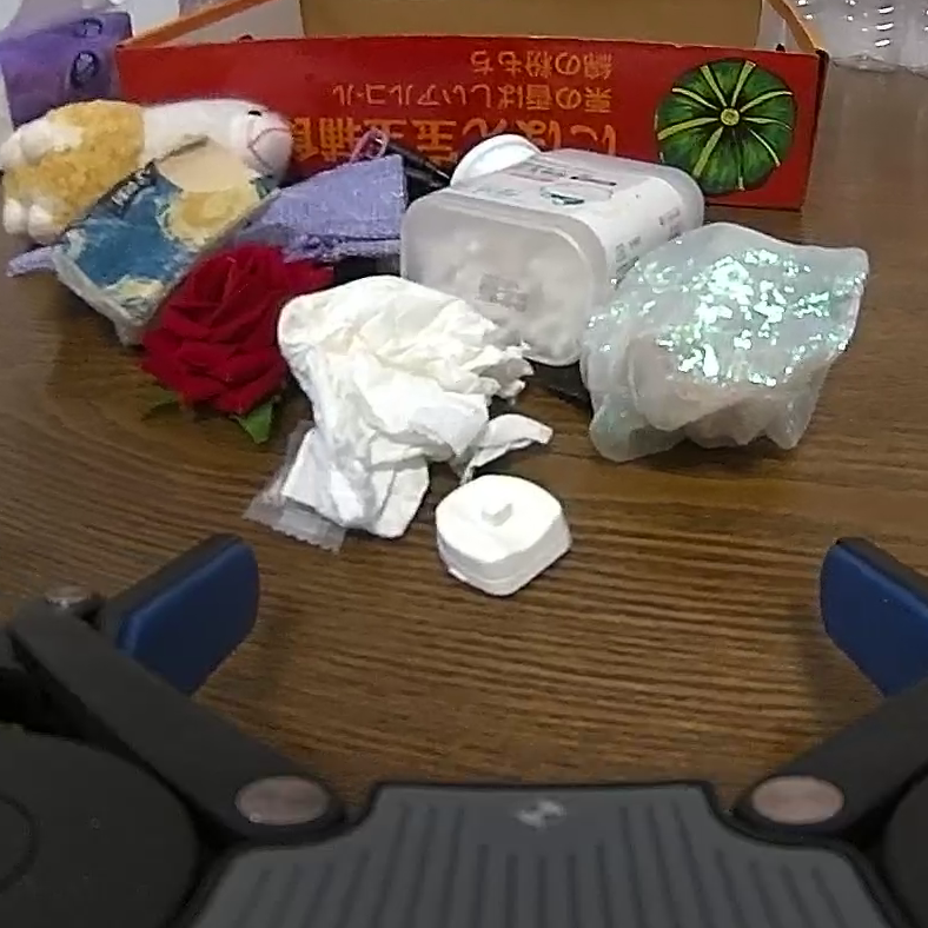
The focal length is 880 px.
Query: Consider two claims. First: the red flower @ (210, 345) is farther from the lens than the purple tissue pack. Second: the purple tissue pack is farther from the lens than the red flower @ (210, 345). Which one is correct, the second claim or the first claim?
Result: the second claim
Query: If the arm must stay on the far side of the purple tissue pack from the small white cap @ (497, 527), which side of the purple tissue pack should it be on, right or left?
Result: left
Query: Using clock directions with 12 straight ahead, is the shiny plastic bag @ (720, 335) nearer 9 o'clock or 3 o'clock for someone behind the camera facing the same way?
Result: 3 o'clock
Query: Quick one: tapping the small white cap @ (497, 527) to move it farther from the purple tissue pack. left or right side, as seen in the image?
Result: left
Query: Moving the shiny plastic bag @ (720, 335) which way, right or left, would make it less off-centre in the picture?
Result: left
